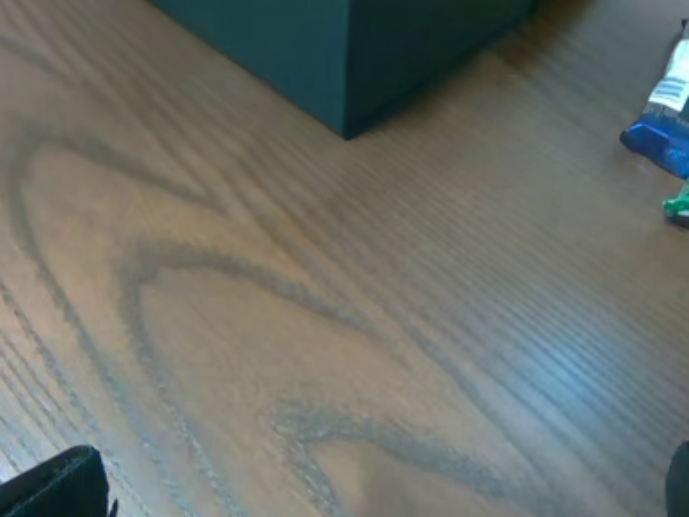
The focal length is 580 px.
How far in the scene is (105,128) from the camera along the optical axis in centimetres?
28.8

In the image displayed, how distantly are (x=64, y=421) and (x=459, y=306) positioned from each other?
0.153 meters

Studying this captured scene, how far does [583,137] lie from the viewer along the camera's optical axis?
30.5 centimetres

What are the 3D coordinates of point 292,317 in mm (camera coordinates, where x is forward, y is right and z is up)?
(231, -20, -24)

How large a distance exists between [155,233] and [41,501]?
181mm

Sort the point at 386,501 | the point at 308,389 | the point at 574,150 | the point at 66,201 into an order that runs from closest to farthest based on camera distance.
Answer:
the point at 386,501 → the point at 308,389 → the point at 66,201 → the point at 574,150

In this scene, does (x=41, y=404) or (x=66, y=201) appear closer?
(x=41, y=404)

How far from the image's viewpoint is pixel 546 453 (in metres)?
0.202

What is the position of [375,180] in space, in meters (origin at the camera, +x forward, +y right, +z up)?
(0.277, 0.015, 0.037)

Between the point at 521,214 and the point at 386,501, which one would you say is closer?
the point at 386,501

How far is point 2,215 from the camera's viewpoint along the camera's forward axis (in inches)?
10.03

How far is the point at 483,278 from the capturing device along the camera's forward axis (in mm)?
247

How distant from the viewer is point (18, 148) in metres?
0.278

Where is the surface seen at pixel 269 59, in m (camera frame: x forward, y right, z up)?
(0.297, -0.038, 0.100)

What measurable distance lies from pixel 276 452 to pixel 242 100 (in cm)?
18.6

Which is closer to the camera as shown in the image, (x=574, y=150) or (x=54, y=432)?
(x=54, y=432)

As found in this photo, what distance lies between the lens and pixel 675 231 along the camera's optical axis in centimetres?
26.8

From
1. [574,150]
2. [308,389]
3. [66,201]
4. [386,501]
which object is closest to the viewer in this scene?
[386,501]

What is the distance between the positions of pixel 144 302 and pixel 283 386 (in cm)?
6.6

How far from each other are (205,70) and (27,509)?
27.8cm

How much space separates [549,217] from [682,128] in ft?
0.297

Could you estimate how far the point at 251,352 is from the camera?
221 millimetres

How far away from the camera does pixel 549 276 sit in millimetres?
249
